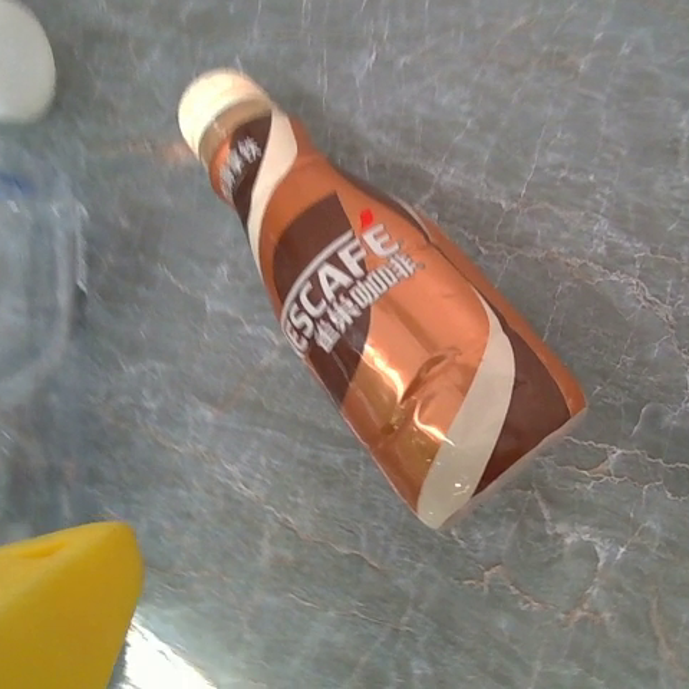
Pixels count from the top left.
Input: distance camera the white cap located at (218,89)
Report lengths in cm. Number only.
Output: 18.5
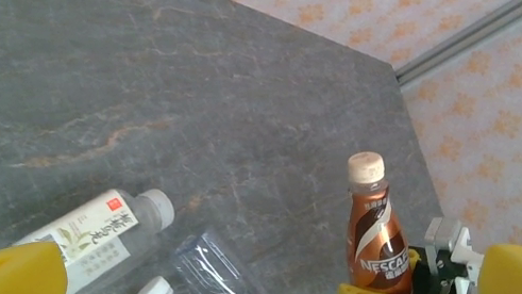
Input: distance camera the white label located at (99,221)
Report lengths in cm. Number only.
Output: 34.8
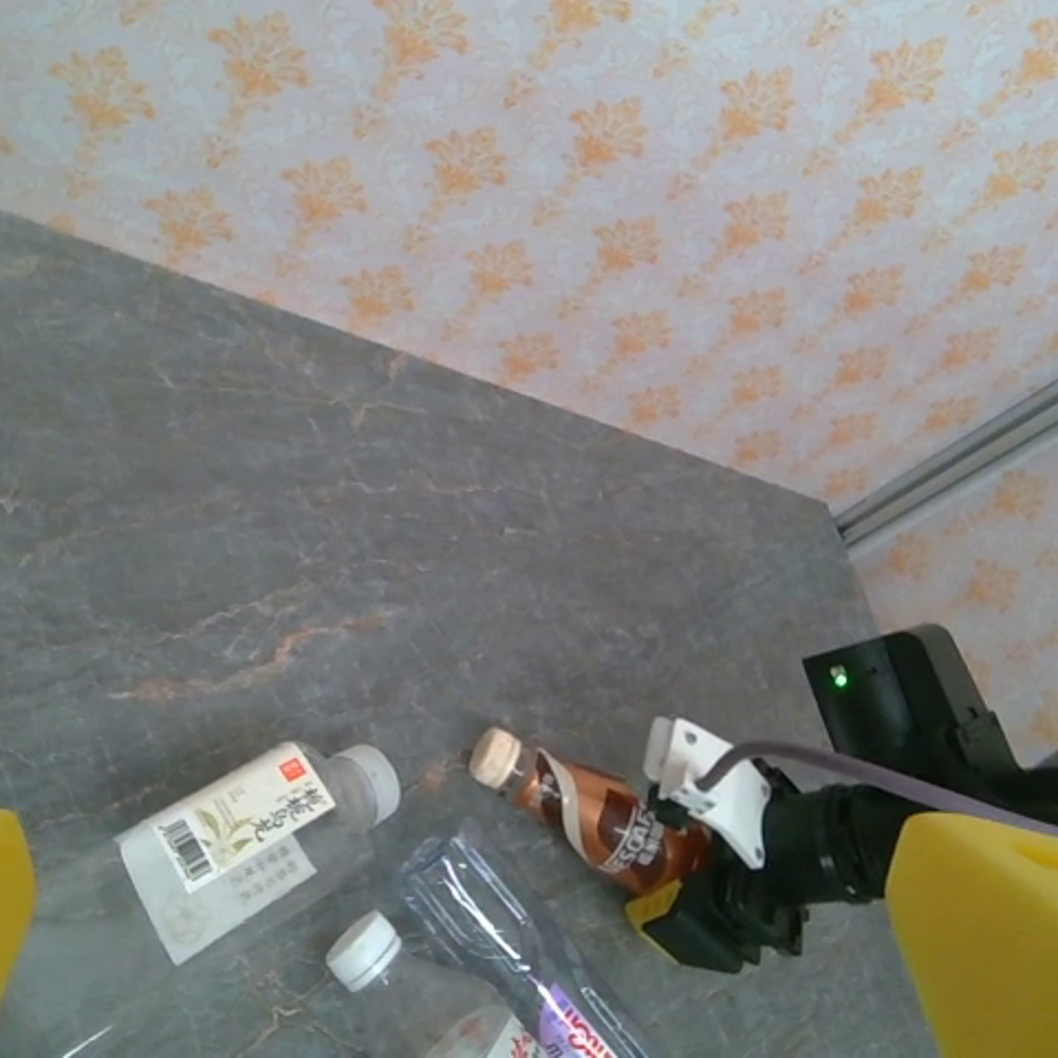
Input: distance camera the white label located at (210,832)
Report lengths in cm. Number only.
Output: 36.7
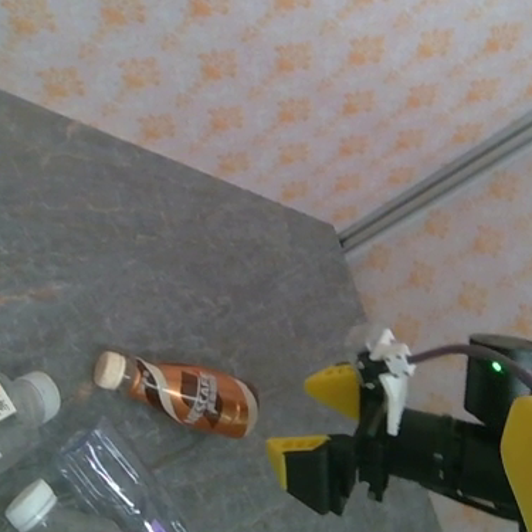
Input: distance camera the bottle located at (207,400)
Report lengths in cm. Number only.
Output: 52.7
